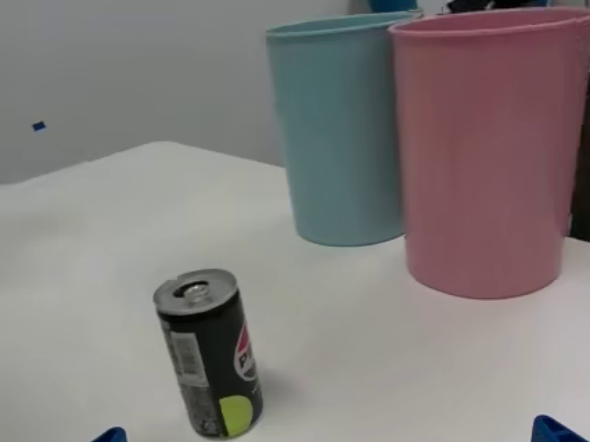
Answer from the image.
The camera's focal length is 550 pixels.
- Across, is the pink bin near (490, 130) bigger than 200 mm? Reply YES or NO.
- NO
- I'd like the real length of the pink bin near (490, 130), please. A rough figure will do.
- approximately 265 mm
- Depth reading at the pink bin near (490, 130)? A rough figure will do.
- approximately 406 mm
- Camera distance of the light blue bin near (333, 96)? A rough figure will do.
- approximately 521 mm
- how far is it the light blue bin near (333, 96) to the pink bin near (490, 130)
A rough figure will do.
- approximately 177 mm
